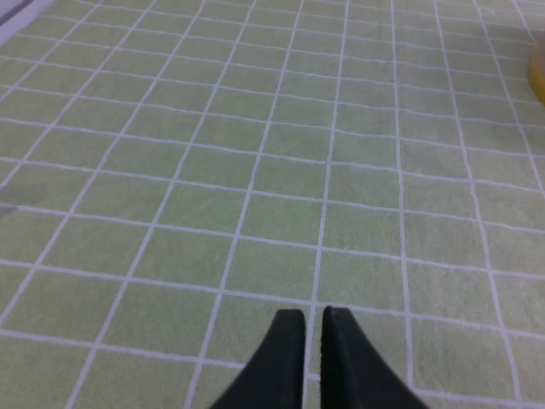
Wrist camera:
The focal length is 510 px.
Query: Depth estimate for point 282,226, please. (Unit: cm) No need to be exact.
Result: 30 cm
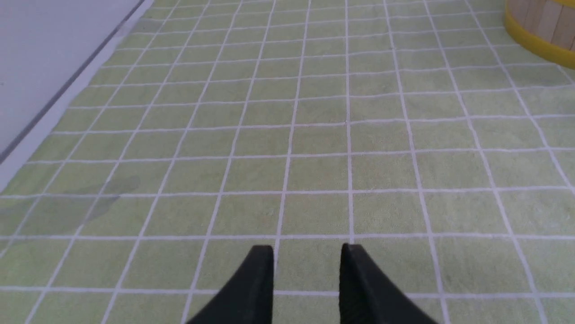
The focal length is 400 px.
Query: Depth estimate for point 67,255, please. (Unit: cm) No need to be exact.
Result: 28 cm
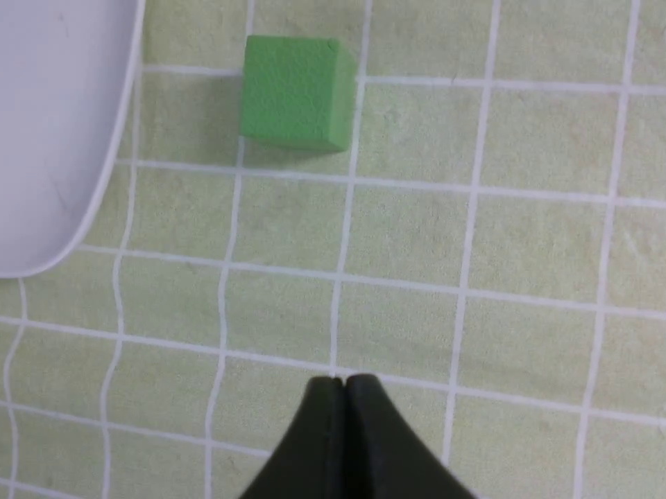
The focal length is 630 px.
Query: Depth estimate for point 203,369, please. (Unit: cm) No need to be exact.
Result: 27 cm
